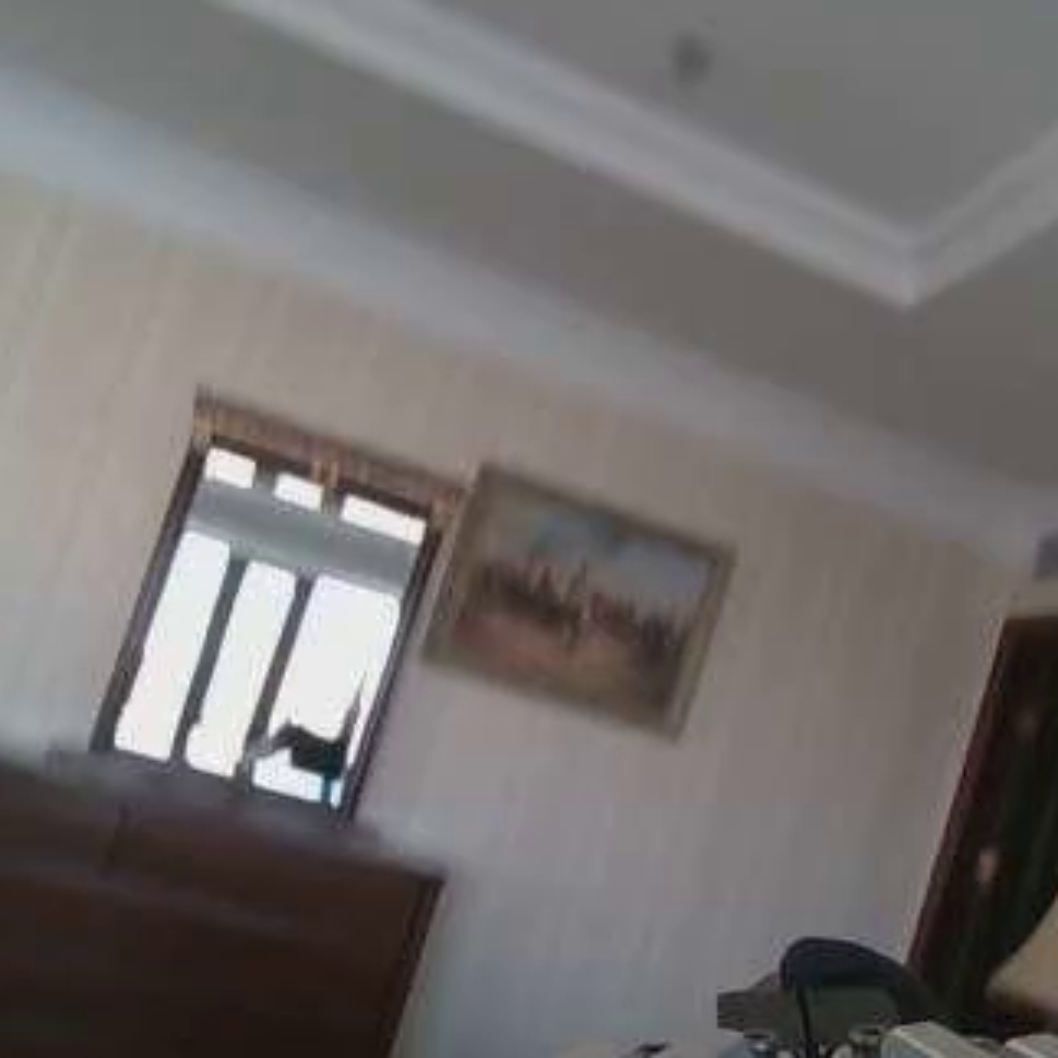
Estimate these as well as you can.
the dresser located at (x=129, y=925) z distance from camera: 2.95m
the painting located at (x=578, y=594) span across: 0.77m
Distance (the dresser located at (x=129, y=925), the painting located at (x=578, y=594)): 1.48m
